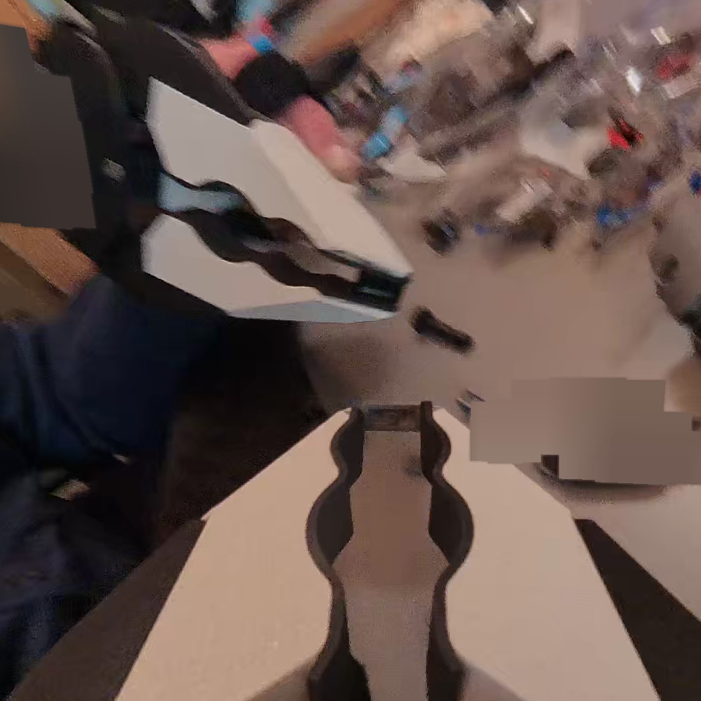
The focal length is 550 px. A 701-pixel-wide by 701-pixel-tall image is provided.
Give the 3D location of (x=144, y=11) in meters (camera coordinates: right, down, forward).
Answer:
(-0.469, -0.745, 1.524)

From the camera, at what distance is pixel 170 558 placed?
0.083 meters

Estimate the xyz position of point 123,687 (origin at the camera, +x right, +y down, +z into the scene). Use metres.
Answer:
(-0.028, 0.041, 0.061)

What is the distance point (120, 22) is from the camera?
0.684 feet

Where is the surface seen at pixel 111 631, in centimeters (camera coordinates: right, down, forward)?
(-3.2, 3.9, 6.9)

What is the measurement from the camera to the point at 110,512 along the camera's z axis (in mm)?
477

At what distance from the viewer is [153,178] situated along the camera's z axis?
0.747 feet

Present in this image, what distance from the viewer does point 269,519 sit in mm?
90

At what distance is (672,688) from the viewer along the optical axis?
0.057 m

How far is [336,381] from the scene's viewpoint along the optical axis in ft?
1.063

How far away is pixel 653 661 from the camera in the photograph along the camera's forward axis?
0.060 metres

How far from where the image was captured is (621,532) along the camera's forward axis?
0.172 metres
